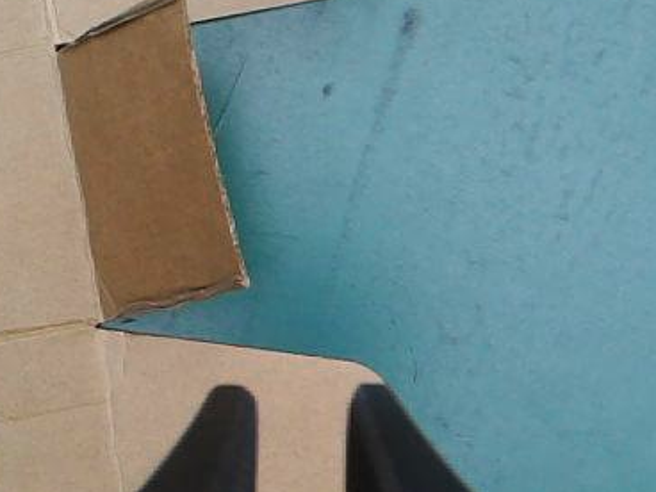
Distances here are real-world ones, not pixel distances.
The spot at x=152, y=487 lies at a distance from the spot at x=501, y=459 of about 0.242 m.
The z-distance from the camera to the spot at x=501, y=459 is 0.315 m.
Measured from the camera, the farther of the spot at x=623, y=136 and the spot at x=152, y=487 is the spot at x=623, y=136.
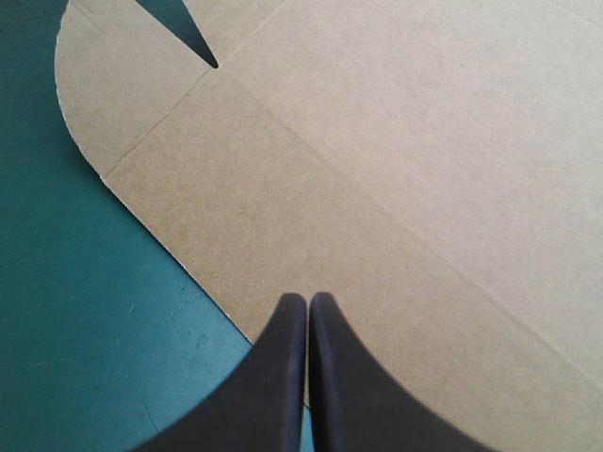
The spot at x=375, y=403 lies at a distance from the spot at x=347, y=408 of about 0.005 m.
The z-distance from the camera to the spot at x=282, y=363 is 0.084 m.
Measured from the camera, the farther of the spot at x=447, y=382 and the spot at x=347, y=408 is the spot at x=447, y=382.
